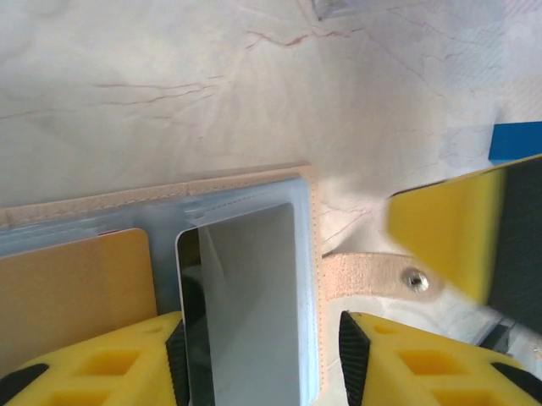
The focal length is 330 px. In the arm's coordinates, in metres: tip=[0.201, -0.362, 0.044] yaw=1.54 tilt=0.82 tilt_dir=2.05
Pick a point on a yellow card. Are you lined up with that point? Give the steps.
Yellow card: at (76, 287)
Spot straight below the gripper: (222, 307)
Error right in the image ≈ -0.043 m
Error up in the image ≈ 0.018 m
Image right, in the arm's axes = (cos(yaw), sin(yaw)) = (cos(1.54), sin(1.54)) = (0.031, 1.000)
Image up, in the arm's axes = (-sin(yaw), cos(yaw)) = (-1.000, 0.031)
Move = error right × image right + error up × image up = -0.043 × (0.031, 1.000) + 0.018 × (-1.000, 0.031) = (-0.019, -0.042) m
New position = tip + move = (0.201, -0.362) + (-0.019, -0.042) = (0.182, -0.404) m
Length of the move = √((-0.019)² + (-0.042)²) = 0.046 m
Lined up (within 0.02 m)? 0.046 ≥ 0.02, so no
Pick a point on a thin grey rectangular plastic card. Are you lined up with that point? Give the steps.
Thin grey rectangular plastic card: at (250, 287)
Spot straight below the gripper: (222, 307)
Error right in the image ≈ 0.012 m
Error up in the image ≈ 0.004 m
Image right, in the arm's axes = (cos(yaw), sin(yaw)) = (cos(1.54), sin(1.54)) = (0.031, 1.000)
Image up, in the arm's axes = (-sin(yaw), cos(yaw)) = (-1.000, 0.031)
Move = error right × image right + error up × image up = 0.012 × (0.031, 1.000) + 0.004 × (-1.000, 0.031) = (-0.004, 0.012) m
New position = tip + move = (0.201, -0.362) + (-0.004, 0.012) = (0.197, -0.350) m
Length of the move = √((-0.004)² + 0.012²) = 0.013 m
Lined up (within 0.02 m)? 0.013 < 0.02, so yes
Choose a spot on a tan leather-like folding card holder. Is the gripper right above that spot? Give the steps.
Tan leather-like folding card holder: at (238, 177)
Spot straight below the gripper: (222, 307)
Error right in the image ≈ 0.010 m
Error up in the image ≈ 0.042 m
Image right, in the arm's axes = (cos(yaw), sin(yaw)) = (cos(1.54), sin(1.54)) = (0.031, 1.000)
Image up, in the arm's axes = (-sin(yaw), cos(yaw)) = (-1.000, 0.031)
Move = error right × image right + error up × image up = 0.010 × (0.031, 1.000) + 0.042 × (-1.000, 0.031) = (-0.042, 0.011) m
New position = tip + move = (0.201, -0.362) + (-0.042, 0.011) = (0.159, -0.351) m
Length of the move = √((-0.042)² + 0.011²) = 0.043 m
Lined up (within 0.02 m)? 0.043 ≥ 0.02, so no
